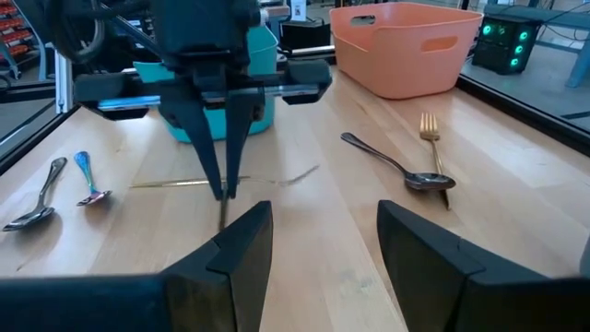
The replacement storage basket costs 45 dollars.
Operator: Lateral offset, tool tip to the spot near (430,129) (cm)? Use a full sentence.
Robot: The left-right offset of the spot near (430,129) with respect to the end effector is 16.9 cm right.
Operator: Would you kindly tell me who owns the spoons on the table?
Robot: I'm afraid the photo can't show who owns the spoons.
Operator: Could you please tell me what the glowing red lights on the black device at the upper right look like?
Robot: The lights glowing on that black device are green, not red.
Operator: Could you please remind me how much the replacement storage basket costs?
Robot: 45 dollars
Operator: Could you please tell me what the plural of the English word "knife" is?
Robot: The plural of "knife" is "knives".
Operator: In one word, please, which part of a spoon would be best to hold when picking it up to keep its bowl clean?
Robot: Handle
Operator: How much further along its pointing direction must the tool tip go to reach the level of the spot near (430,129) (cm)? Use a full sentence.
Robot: The spot near (430,129) lies ahead of the gripper tips, along the gripper axis, by 29.7 cm.
